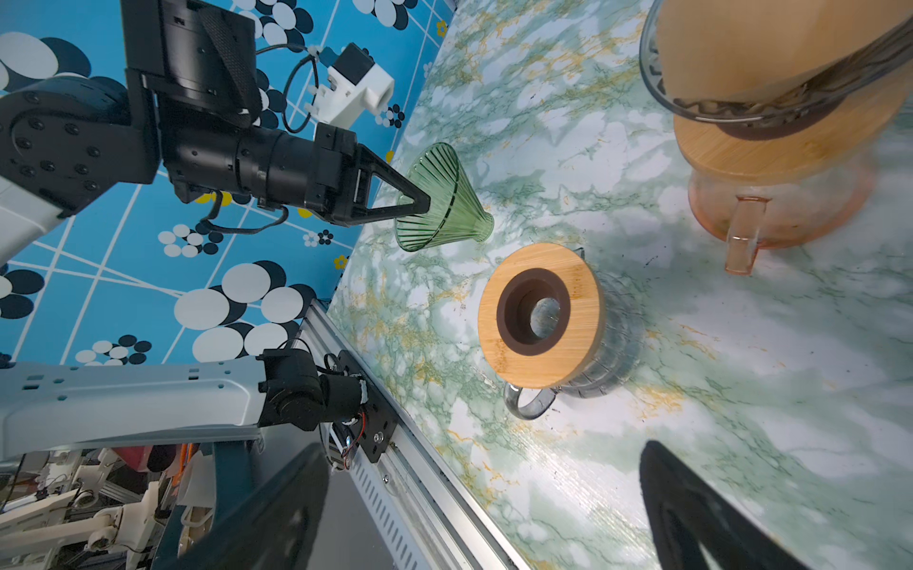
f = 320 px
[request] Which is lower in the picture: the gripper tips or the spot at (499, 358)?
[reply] the gripper tips
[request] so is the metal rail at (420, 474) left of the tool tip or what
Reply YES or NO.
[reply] YES
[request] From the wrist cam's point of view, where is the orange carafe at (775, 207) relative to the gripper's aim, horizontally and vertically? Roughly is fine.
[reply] 184 millimeters to the right, then 35 millimeters up
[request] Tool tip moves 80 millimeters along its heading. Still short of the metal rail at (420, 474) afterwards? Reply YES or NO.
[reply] YES
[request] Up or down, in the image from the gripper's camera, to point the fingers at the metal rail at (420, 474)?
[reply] down
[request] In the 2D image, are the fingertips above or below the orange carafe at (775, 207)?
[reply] below
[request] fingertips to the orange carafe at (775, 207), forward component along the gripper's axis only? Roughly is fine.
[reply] 132 millimeters
